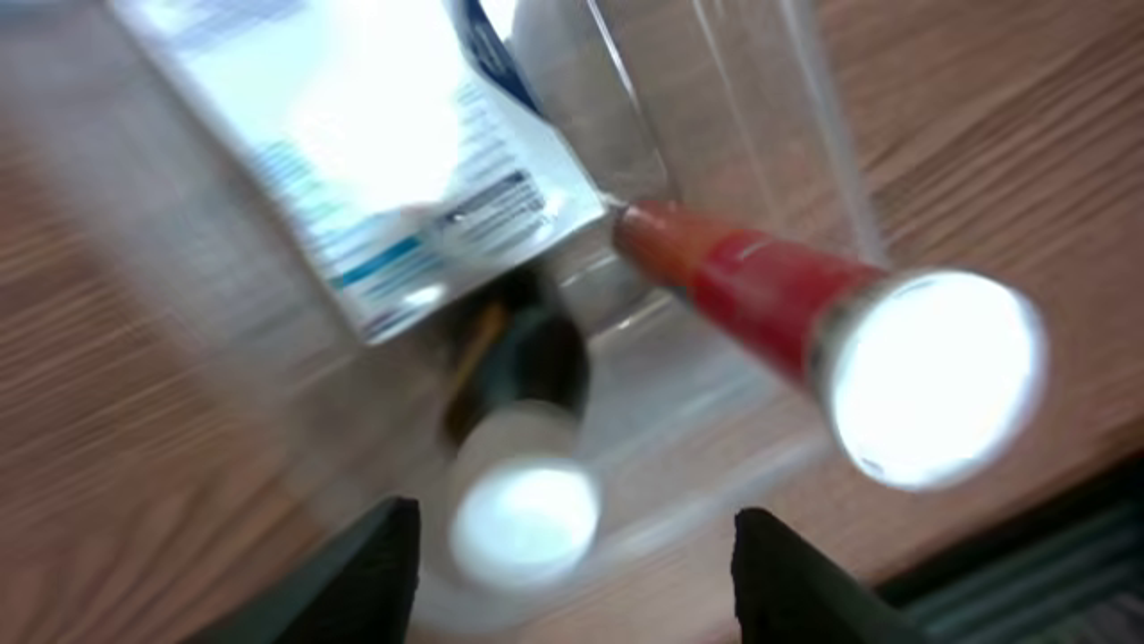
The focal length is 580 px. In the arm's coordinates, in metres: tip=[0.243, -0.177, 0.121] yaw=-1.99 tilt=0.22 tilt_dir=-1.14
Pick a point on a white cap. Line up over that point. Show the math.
White cap: at (522, 483)
Where the gripper would land: (556, 479)
Offset right in the picture: about -0.007 m
Offset up in the picture: about 0.000 m
Picture right, in the arm's axes = (cos(yaw), sin(yaw)) = (cos(-1.99), sin(-1.99)) = (-0.407, -0.913)
Picture up, in the arm's axes = (-sin(yaw), cos(yaw)) = (0.913, -0.407)
Move = offset right * picture right + offset up * picture up = -0.007 * (-0.407, -0.913) + 0.000 * (0.913, -0.407) = (0.003, 0.006) m
Goal = tip + move = (0.243, -0.177) + (0.003, 0.006) = (0.246, -0.171) m
Distance to move = sqrt(0.003^2 + 0.006^2) = 0.007 m
Lined up before moving (within 0.02 m)? 0.007 < 0.02, so yes
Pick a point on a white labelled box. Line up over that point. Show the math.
White labelled box: at (385, 151)
Where the gripper would land: (556, 479)
Offset right in the picture: about -0.039 m
Offset up in the picture: about 0.059 m
Picture right, in the arm's axes = (cos(yaw), sin(yaw)) = (cos(-1.99), sin(-1.99)) = (-0.407, -0.913)
Picture up, in the arm's axes = (-sin(yaw), cos(yaw)) = (0.913, -0.407)
Move = offset right * picture right + offset up * picture up = -0.039 * (-0.407, -0.913) + 0.059 * (0.913, -0.407) = (0.070, 0.012) m
Goal = tip + move = (0.243, -0.177) + (0.070, 0.012) = (0.313, -0.165) m
Distance to move = sqrt(0.070^2 + 0.012^2) = 0.071 m
Lined up before moving (within 0.02 m)? 0.071 >= 0.02, so no
